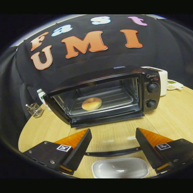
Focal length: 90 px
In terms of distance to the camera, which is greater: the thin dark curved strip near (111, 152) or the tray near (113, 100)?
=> tray
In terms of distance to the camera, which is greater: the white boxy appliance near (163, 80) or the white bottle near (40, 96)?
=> white bottle
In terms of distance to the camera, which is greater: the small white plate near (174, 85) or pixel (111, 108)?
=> small white plate near (174, 85)
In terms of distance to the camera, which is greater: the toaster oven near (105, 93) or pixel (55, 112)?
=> toaster oven near (105, 93)
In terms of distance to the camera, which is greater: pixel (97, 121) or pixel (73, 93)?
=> pixel (73, 93)
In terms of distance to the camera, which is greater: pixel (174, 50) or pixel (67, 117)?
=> pixel (174, 50)
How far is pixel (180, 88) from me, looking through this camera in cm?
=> 35.1
